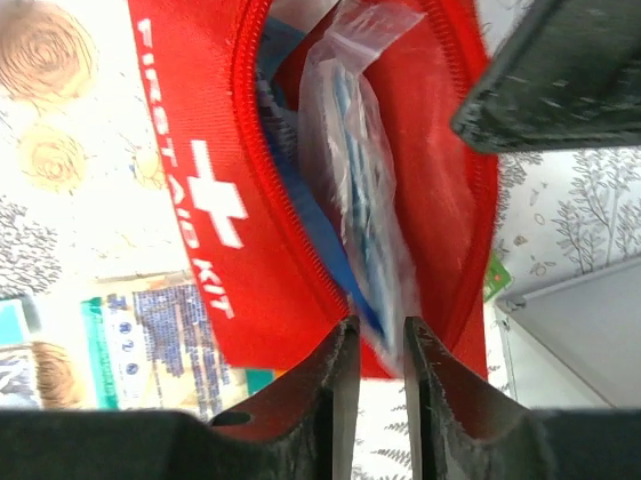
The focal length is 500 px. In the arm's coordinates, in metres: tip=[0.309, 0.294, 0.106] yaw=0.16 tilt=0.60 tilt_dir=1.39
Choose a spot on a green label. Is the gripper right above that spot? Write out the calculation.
Green label: pixel (91, 310)
Going straight down, the gripper lands at: (377, 320)
Gap right in the picture ≈ -0.118 m
Gap up in the picture ≈ -0.026 m, ignoring height (the point only appears above the landing spot because of the viewpoint)
Picture right, in the arm's axes = (cos(yaw), sin(yaw)) = (cos(0.16), sin(0.16)) = (0.987, 0.159)
Picture up, in the arm's axes = (-sin(yaw), cos(yaw)) = (-0.159, 0.987)
Move = gap right × picture right + gap up × picture up = -0.118 × (0.987, 0.159) + (-0.026) × (-0.159, 0.987) = (-0.112, -0.044) m
Target = tip + move = (0.309, 0.294) + (-0.112, -0.044) = (0.197, 0.250) m
Distance to move = √((-0.112)² + (-0.044)²) = 0.120 m
Lined up (within 0.02 m)? 0.120 ≥ 0.02, so no
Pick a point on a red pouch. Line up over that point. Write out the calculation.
Red pouch: pixel (277, 304)
Going straight down, the gripper lands at: (377, 320)
Gap right in the picture ≈ -0.031 m
Gap up in the picture ≈ -0.001 m
Picture right, in the arm's axes = (cos(yaw), sin(yaw)) = (cos(0.16), sin(0.16)) = (0.987, 0.159)
Picture up, in the arm's axes = (-sin(yaw), cos(yaw)) = (-0.159, 0.987)
Move = gap right × picture right + gap up × picture up = -0.031 × (0.987, 0.159) + (-0.001) × (-0.159, 0.987) = (-0.030, -0.006) m
Target = tip + move = (0.309, 0.294) + (-0.030, -0.006) = (0.279, 0.288) m
Distance to move = √((-0.030)² + (-0.006)²) = 0.031 m
Already lined up (within 0.02 m)? 0.031 ≥ 0.02, so no
